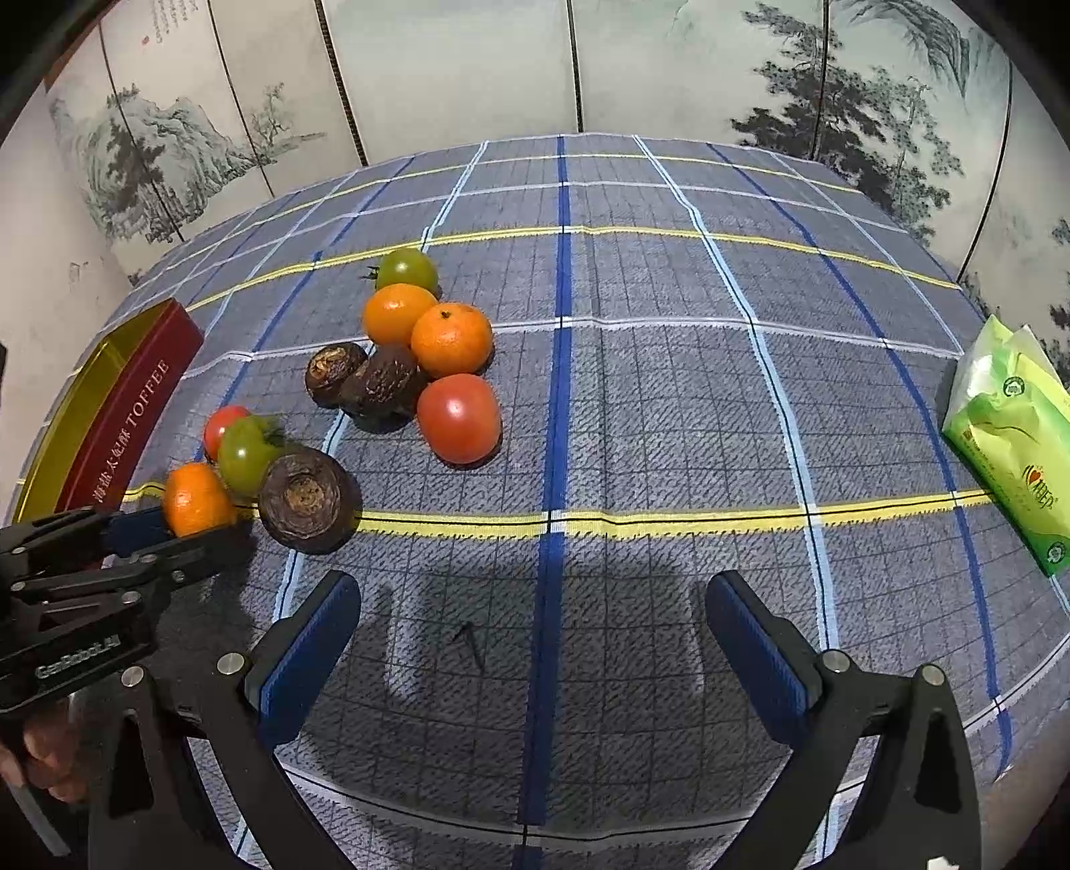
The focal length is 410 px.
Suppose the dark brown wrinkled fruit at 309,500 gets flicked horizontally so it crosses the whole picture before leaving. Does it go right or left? right
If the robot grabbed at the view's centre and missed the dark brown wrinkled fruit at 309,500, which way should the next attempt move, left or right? left
